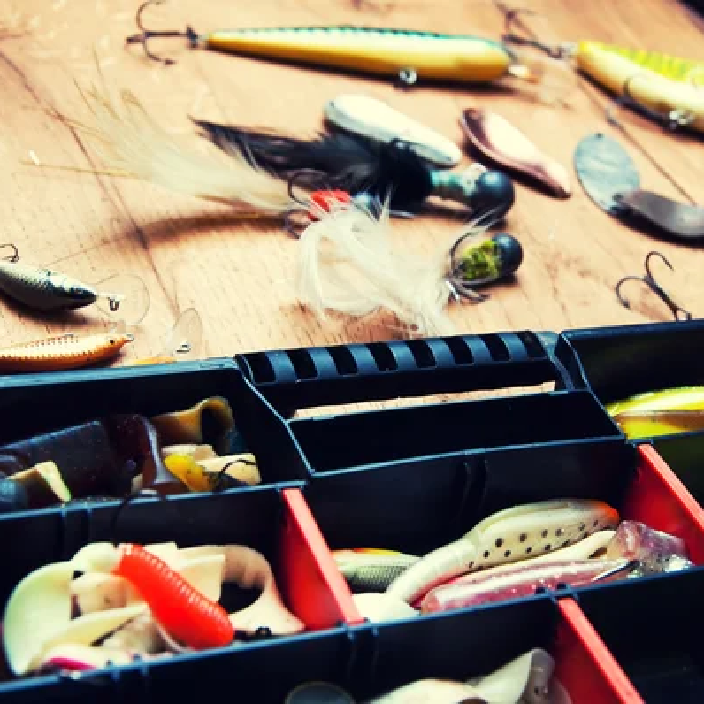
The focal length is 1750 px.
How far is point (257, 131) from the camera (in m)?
0.545
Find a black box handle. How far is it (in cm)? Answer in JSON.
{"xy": [400, 370], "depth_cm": 41.4}
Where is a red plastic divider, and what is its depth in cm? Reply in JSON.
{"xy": [312, 570], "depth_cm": 36.6}
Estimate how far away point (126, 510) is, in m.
0.368
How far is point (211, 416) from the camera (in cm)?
39.9
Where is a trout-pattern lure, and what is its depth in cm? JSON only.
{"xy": [52, 352], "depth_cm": 42.7}
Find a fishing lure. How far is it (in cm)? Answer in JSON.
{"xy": [365, 170], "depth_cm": 52.5}
